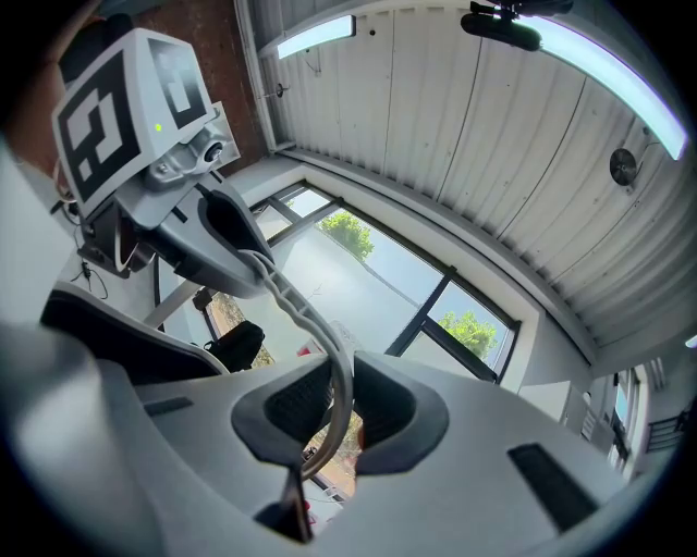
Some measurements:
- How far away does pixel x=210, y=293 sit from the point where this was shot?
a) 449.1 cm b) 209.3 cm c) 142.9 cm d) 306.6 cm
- c
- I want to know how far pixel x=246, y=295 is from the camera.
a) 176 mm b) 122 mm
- b
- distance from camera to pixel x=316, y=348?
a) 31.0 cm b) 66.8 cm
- b
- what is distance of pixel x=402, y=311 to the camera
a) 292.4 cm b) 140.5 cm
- b
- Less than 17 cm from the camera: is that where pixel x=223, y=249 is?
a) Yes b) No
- a
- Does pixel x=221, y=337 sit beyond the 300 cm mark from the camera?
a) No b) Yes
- a
